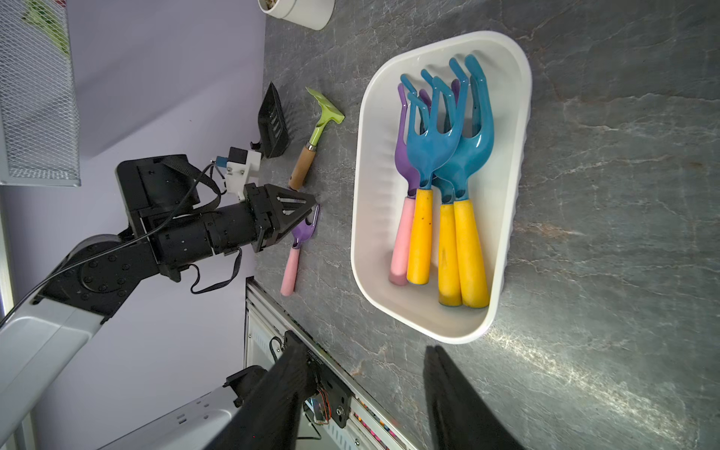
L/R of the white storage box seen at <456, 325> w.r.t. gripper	right
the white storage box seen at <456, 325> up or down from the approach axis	down
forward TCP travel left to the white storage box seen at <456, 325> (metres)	0.109
